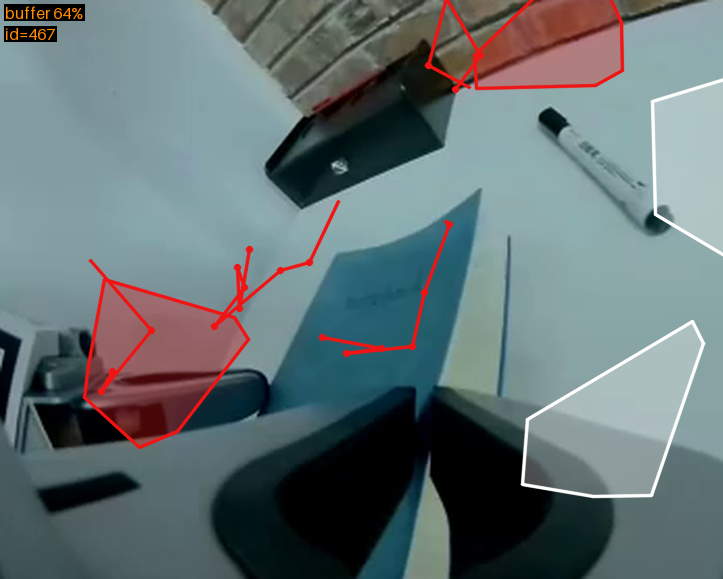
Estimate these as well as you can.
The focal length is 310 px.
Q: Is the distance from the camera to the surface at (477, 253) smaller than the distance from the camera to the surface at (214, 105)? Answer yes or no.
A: yes
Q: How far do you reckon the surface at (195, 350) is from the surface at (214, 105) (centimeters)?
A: 32.9 centimetres
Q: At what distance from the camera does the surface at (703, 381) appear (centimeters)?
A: 8.0 centimetres
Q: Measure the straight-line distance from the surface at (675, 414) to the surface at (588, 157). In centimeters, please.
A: 15.1 centimetres
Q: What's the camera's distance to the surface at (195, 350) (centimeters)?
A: 42.1 centimetres
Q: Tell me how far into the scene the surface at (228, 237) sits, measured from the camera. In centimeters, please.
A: 42.4 centimetres
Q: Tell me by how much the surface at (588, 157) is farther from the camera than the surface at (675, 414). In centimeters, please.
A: 6.6 centimetres
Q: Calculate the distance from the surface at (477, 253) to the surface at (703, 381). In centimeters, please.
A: 14.4 centimetres
